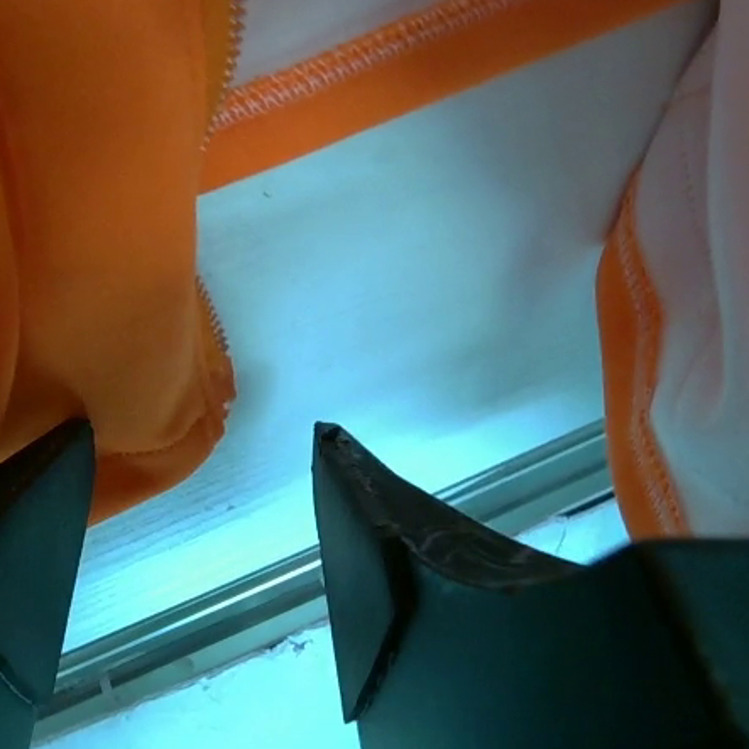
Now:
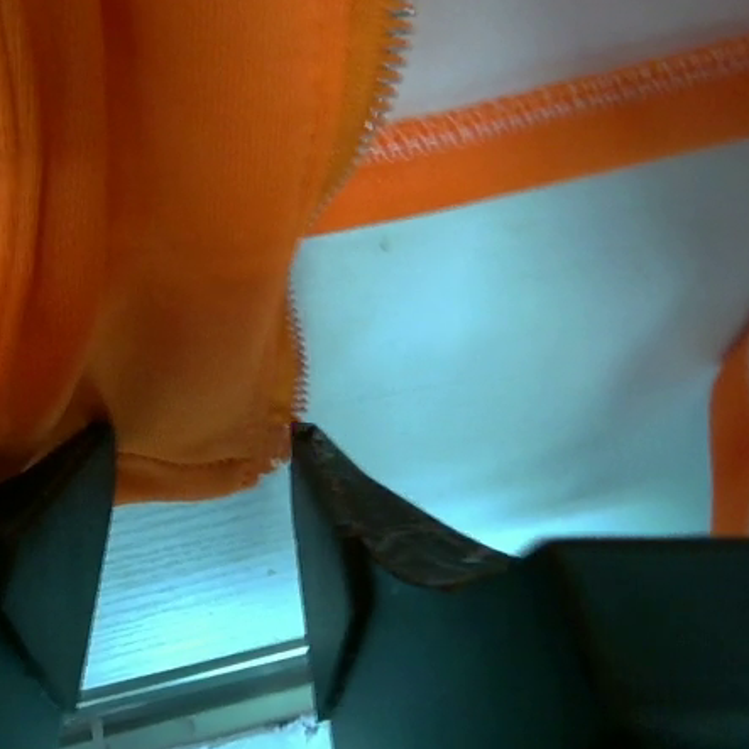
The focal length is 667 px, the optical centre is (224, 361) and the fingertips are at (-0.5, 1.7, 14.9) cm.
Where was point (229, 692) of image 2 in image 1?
[220, 629]
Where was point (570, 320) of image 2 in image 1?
[453, 232]
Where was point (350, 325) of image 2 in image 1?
[251, 270]
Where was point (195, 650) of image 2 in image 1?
[175, 592]
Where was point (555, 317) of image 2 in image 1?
[438, 231]
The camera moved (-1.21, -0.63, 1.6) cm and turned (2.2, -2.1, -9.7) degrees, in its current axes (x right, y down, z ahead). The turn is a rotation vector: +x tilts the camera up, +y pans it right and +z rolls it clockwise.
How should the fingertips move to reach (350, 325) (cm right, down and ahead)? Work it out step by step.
Match in image 1: (251, 270)
Lens distortion: small
Without the rotation = (251, 270) rotated by (-2.2, 2.1, 9.7) degrees = (288, 304)
Shift in x = 288 - 350 = -62 px
Pixels from centre = 288 - 224 = 64 px
Depth = (focal length × move right - pixels from centre × move ahead) / shift = (667 × (-1.21) - 64 × 1.6) / (-62) = (-807.07 - 102.4) / (-62) = -909.47 / (-62) = 14.7 cm
Right of the camera = (x - centre x) × depth / focal length = (350 - 224) × 14.7 / 667 = 2.8 cm
Down from the camera = (y - centre y) × depth / focal length = (325 - 361) × 14.7 / 667 = -0.8 cm
Offset = (right, down, depth) - fingertips = (2.8, -0.8, 14.7) - (-0.5, 1.7, 14.9) = (3.3, -2.5, -0.2) cm
Is that point where the fingertips would close? no
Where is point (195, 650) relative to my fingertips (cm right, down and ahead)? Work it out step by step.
Match in image 1: (175, 592)
Lens distortion: small
Without the rotation = (175, 592) rotated by (-2.2, 2.1, 9.7) degrees = (158, 611)
Shift in y = 611 - 650 = -39 px
Pixels from centre = 611 - 361 = 250 px
Depth = (focal length × move down - pixels from centre × move ahead) / shift = (667 × (-0.63) - 250 × 1.6) / (-39) = (-420.21 - 400) / (-39) = -820.21 / (-39) = 21.0 cm
Right of the camera = (x - centre x) × depth / focal length = (195 - 224) × 21.0 / 667 = -0.9 cm
Down from the camera = (y - centre y) × depth / focal length = (650 - 361) × 21.0 / 667 = 9.1 cm
Offset = (right, down, depth) - fingertips = (-0.9, 9.1, 21.0) - (-0.5, 1.7, 14.9) = (-0.4, 7.4, 6.1) cm
Is that point where the fingertips would close? no
